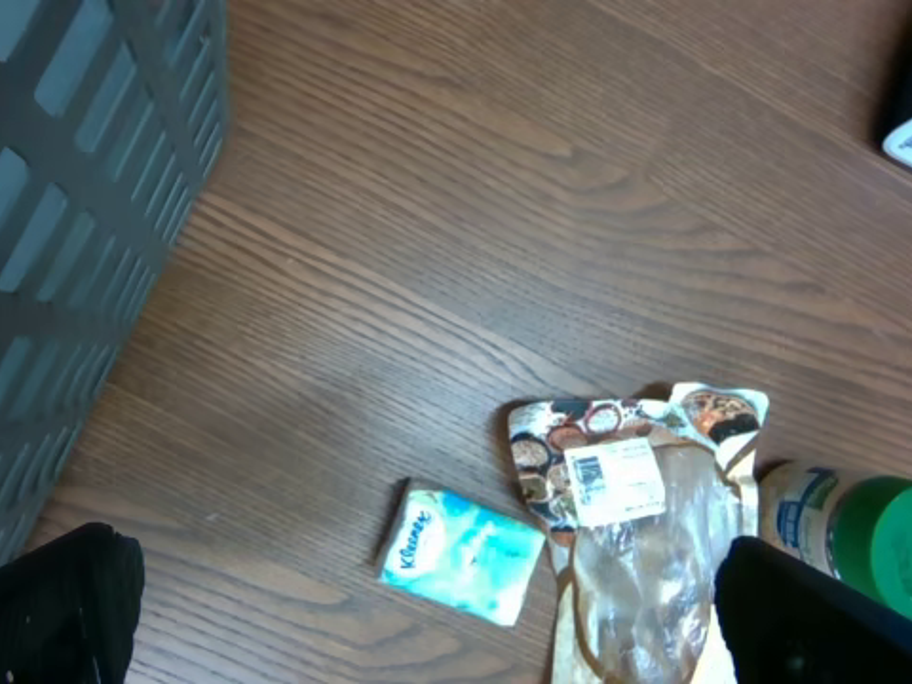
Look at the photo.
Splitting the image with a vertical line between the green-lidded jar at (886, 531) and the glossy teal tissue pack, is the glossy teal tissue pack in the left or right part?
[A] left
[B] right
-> A
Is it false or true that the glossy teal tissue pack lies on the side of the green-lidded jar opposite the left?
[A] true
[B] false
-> B
